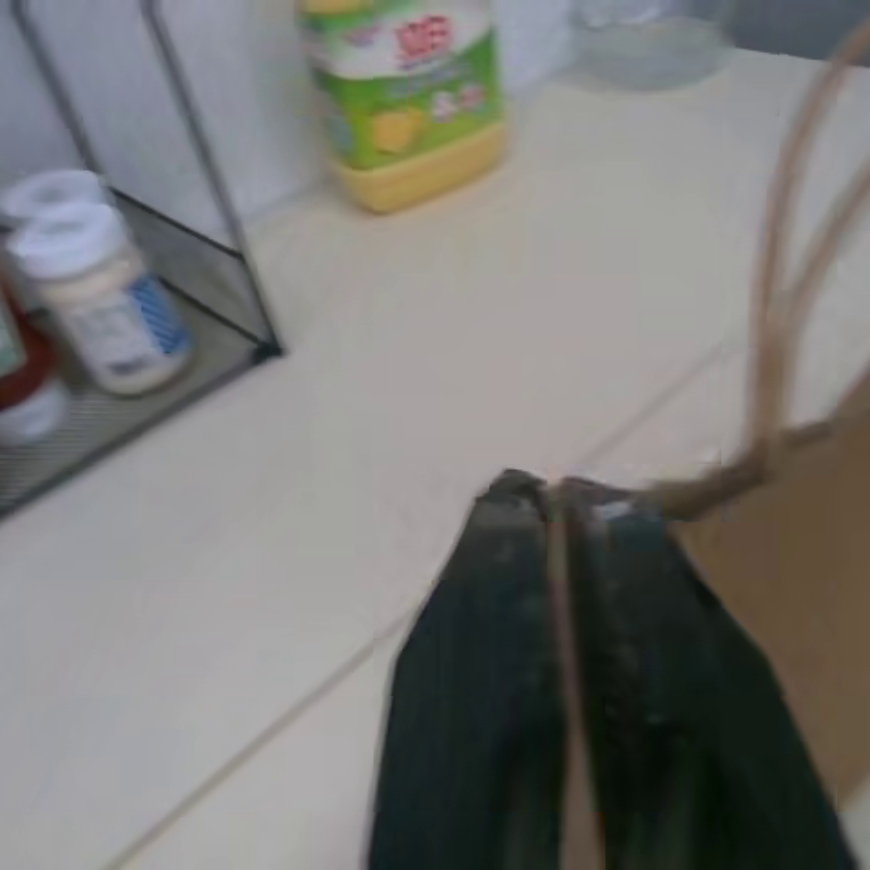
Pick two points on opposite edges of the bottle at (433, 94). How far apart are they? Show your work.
True size ≈ 13.9 cm
Edge pixels: (317, 109), (499, 86)
Apparent size = √((499 - 317)² + (109 - 86)²) = 183 px
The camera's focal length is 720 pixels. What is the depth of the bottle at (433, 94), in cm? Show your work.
Depth = focal length · true size / apparent size = 720 · 13.9 / 183 = 54.7 cm
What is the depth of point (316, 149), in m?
0.60
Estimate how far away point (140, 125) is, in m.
0.50
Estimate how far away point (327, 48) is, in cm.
47.0
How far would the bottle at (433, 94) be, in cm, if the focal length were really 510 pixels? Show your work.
Depth = focal length · true size / apparent size = 510 · 13.9 / 183 = 38.7 cm
